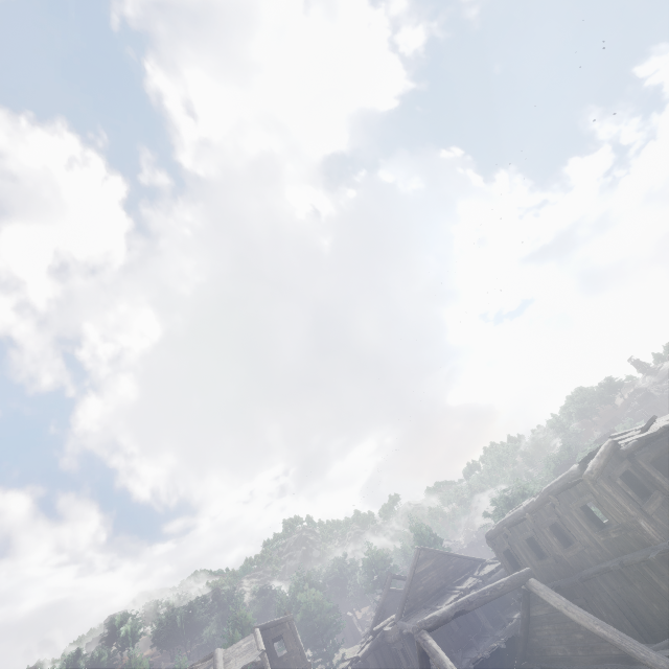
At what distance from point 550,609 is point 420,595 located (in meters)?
15.0

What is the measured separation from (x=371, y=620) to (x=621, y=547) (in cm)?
2871

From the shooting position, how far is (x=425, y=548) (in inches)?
1041

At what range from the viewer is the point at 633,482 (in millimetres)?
12664

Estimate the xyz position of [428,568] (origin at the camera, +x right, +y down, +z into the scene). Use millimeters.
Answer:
(7150, 17854, 25562)

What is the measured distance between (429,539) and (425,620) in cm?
3407

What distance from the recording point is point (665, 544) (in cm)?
1069

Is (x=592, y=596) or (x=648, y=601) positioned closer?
(x=648, y=601)

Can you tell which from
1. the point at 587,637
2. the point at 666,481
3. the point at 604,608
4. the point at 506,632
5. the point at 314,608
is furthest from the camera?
the point at 314,608

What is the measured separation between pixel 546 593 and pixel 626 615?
10.3 feet

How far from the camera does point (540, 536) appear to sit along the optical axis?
1533 cm

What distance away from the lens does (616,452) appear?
13305mm

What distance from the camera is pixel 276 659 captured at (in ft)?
69.7

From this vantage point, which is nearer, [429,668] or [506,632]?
[429,668]

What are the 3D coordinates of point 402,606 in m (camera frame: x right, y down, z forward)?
(4.83, 19.19, 23.58)

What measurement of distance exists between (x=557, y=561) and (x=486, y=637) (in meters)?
11.7

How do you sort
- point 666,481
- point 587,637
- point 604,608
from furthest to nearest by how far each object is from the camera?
1. point 604,608
2. point 666,481
3. point 587,637

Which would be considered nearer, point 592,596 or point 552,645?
point 552,645

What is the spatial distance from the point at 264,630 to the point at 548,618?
60.0 ft

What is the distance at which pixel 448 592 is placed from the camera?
23.8 metres

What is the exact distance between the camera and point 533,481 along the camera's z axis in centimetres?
2881

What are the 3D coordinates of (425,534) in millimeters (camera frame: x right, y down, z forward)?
(11536, 25247, 42188)

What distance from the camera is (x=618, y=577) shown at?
487 inches
